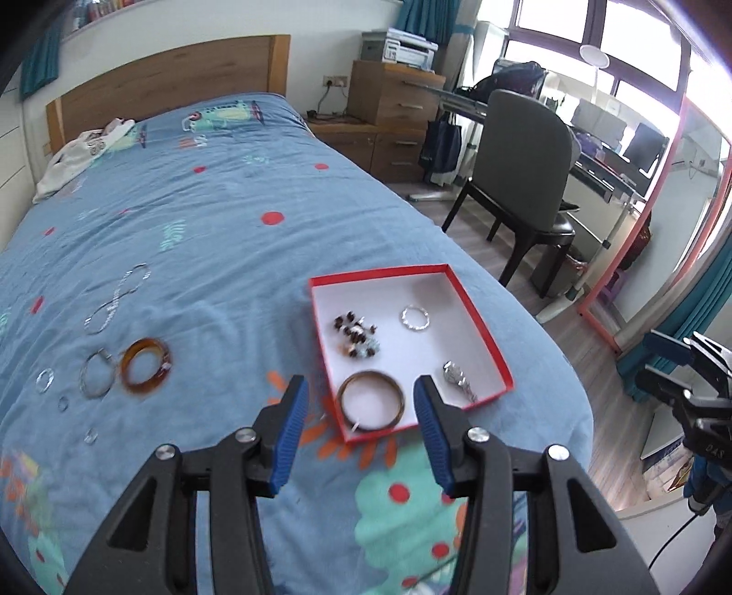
Prompt: Which has the larger distance to the camera, the silver watch at x=459, y=380 or the spot at x=517, y=469?
Response: The silver watch at x=459, y=380.

Prompt: Depth estimate for the white floor at x=434, y=336, please. Measure in cm.
Response: 36.3 cm.

Prompt: How far into the scene is the grey chair at x=526, y=174, counting from the camera (cm)?
Response: 76.7 cm.

Prompt: Which object lies further away from the lens, the spot at x=485, y=341 or the spot at x=505, y=149?
Response: The spot at x=505, y=149.

Prompt: Compute the depth of the spot at x=370, y=138 in camera coordinates. Measure in cm.
Response: 149.5 cm.

Prompt: Checking: how far is the spot at x=450, y=174 from my camera right now (cm)?
Response: 173.9 cm.

Prompt: The spot at x=260, y=175 nearer to the lens than the spot at x=558, y=309? Answer yes or no.
Response: Yes.

